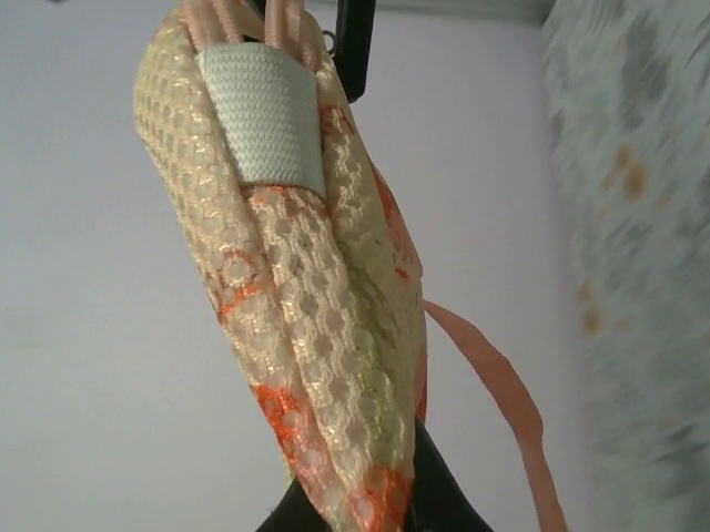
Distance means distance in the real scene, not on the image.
Q1. How far would I have to move to get from pixel (686, 81) to pixel (50, 388) in a straight line? Reply in plain English.
A1. Just about 77.6 centimeters.

Q2. Does pixel (509, 499) sit beyond the 80 centimeters mark from the camera?
A2. No.

Q3. What's the 3D distance pixel (565, 69) to pixel (509, 499)? Reply in plain English.
A3. My estimate is 59.7 centimeters.

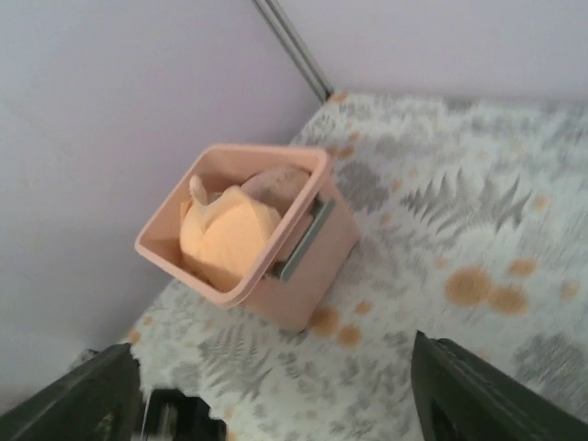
Q4. How far would I have to move to get from pixel (501, 299) to pixel (59, 349) in a straight line? Reply in plain English.
A4. Just about 75.3 centimeters.

Q5. Does pixel (59, 349) sit beyond the 38 centimeters mark from the camera?
A5. Yes.

Q6. What's the 3D distance pixel (165, 81) to pixel (303, 45)? Reply in plain English.
A6. My estimate is 28.4 centimeters.

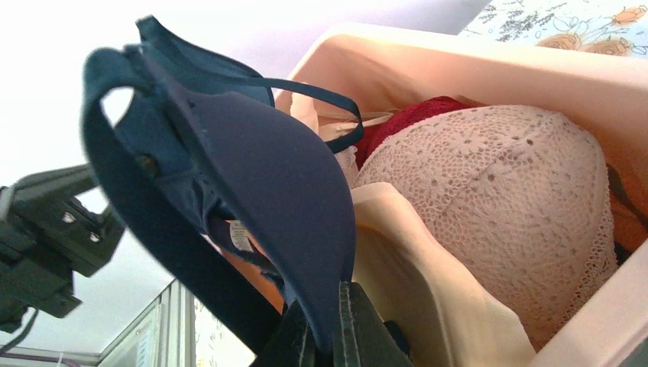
Q7. How far would I have to move to get from pixel (396, 121) to pixel (48, 70) in a straight line? Reply in plain English.
A7. Just about 37.0 centimeters.

Q8. Does pixel (396, 121) sit beyond the 50 centimeters mark from the camera?
A8. No.

Q9. What's the 3D distance pixel (154, 345) to pixel (390, 114)? Reply in plain English.
A9. My estimate is 51.5 centimeters.

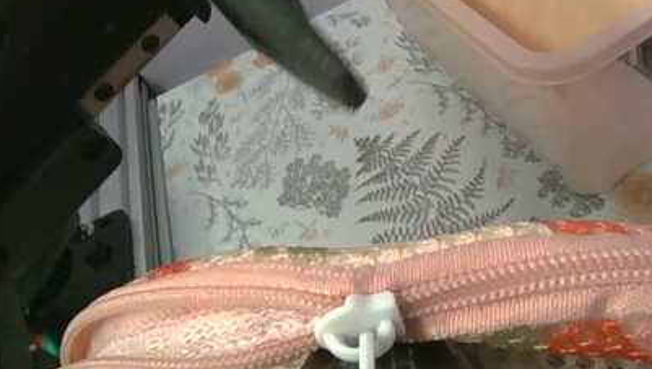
Q10. How far would I have to move to get from pixel (111, 160) to pixel (147, 109) in a straight line? Reply in plain English.
A10. Just about 50.6 centimeters.

Q11. Does pixel (51, 7) sit beyond the 30 centimeters mark from the camera?
A11. No.

Q12. What's the 3D distance pixel (51, 7) to pixel (4, 290)? Reply in plain English.
A12. My estimate is 7.9 centimeters.

